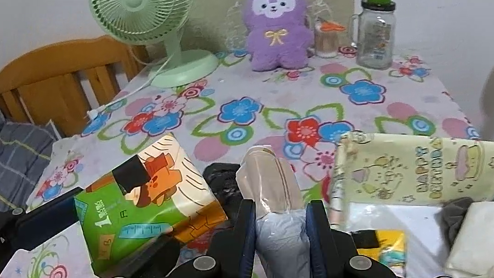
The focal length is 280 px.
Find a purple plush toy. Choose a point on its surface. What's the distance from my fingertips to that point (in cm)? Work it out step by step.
Where the fingertips would meet: at (282, 215), depth ~ 12.9 cm
Purple plush toy: at (278, 37), depth ~ 54.5 cm
Forward = object depth - fingertip depth = 54.5 - 12.9 = 41.6 cm
Right of the fingertips ~ -0.4 cm
Down from the fingertips ~ -23.7 cm
Distance = sqrt(forward**2 + right**2 + down**2) = sqrt(41.6**2 + (-0.4)**2 + (-23.7)**2) = 47.9 cm
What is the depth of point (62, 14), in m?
0.621
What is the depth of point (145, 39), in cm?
48.6
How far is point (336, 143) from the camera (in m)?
0.384
